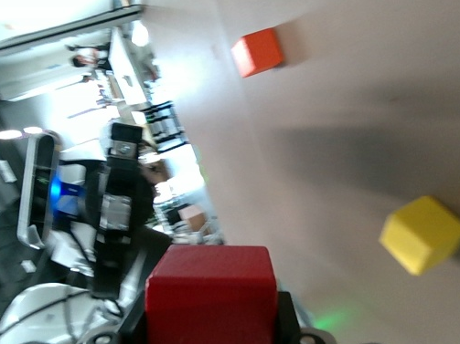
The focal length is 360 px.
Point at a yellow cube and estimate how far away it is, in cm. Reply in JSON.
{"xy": [422, 233], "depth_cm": 31.7}
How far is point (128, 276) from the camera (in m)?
0.308
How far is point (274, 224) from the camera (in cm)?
81.6
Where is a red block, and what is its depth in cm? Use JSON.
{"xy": [211, 297], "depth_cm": 13.6}
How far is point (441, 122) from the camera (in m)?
0.302
